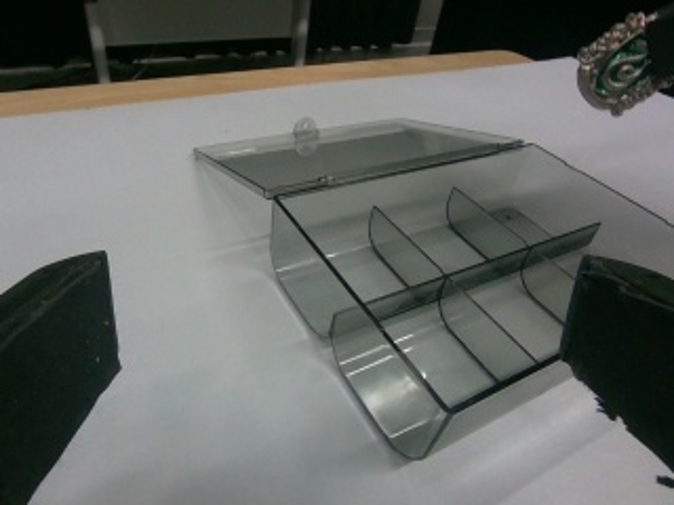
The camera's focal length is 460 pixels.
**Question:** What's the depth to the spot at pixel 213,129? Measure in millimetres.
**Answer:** Depth: 344 millimetres.

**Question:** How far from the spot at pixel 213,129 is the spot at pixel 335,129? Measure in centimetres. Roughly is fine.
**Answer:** Just about 10 centimetres.

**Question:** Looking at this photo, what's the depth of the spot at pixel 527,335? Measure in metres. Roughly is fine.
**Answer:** 0.23 metres, roughly.

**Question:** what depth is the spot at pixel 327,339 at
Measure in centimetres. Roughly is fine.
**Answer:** It's about 21 centimetres away.

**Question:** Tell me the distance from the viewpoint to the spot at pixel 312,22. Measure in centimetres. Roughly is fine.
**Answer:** It's about 232 centimetres away.

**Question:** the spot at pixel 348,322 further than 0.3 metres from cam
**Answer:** No

